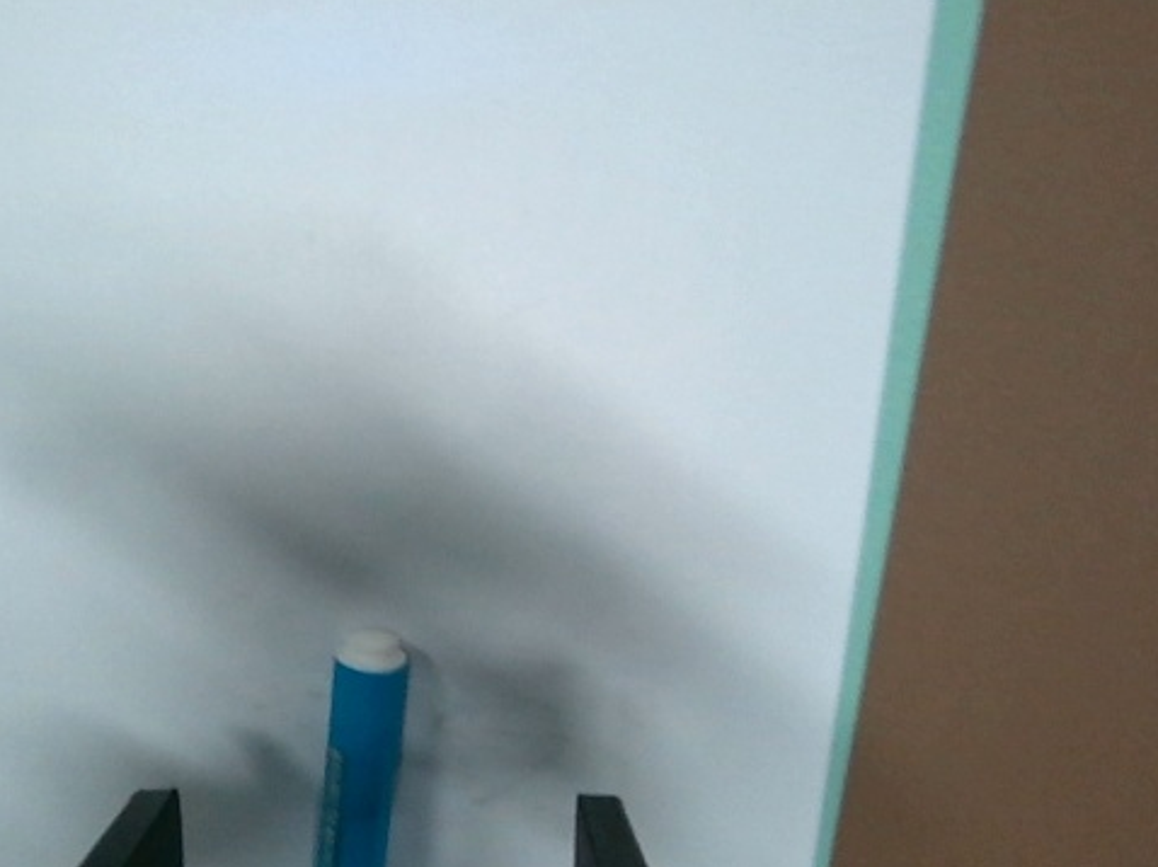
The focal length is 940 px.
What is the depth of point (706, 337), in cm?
19.9
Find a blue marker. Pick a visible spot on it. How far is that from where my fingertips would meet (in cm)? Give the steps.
Where the fingertips would meet: pixel (385, 839), depth ≈ 16.4 cm
Blue marker: pixel (374, 664), depth ≈ 19.9 cm
Ahead = object depth − fingertip depth = 19.9 − 16.4 = 3.5 cm
Right of the fingertips ≈ -0.5 cm
Down from the fingertips ≈ -2.5 cm
Straight-line distance = √(ahead² + right² + down²) = √(3.5² + (-0.5)² + (-2.5)²) = 4.3 cm
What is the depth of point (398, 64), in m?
0.191
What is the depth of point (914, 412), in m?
0.202
